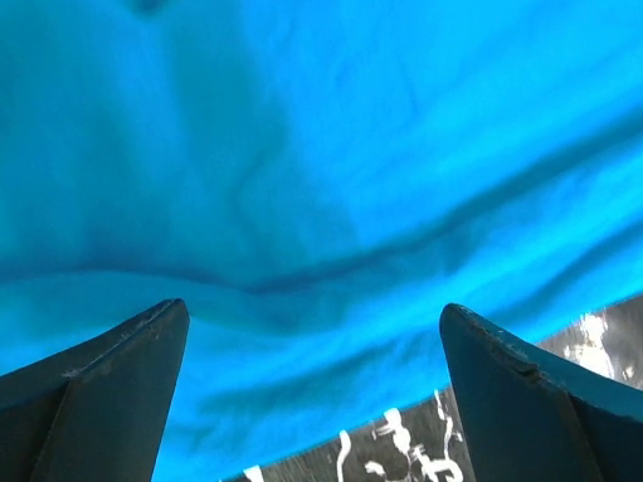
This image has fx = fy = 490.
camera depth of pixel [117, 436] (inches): 3.9
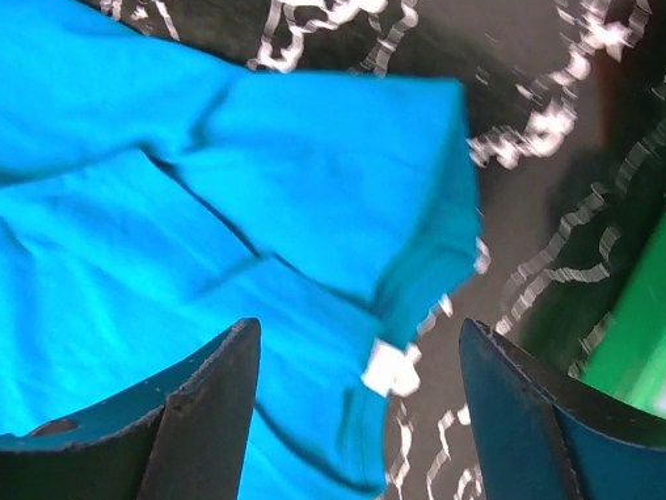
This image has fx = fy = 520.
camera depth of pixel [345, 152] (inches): 9.3
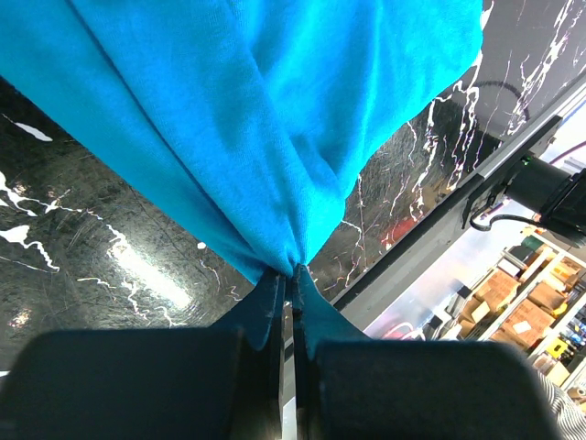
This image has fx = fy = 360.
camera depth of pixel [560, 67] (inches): 15.5
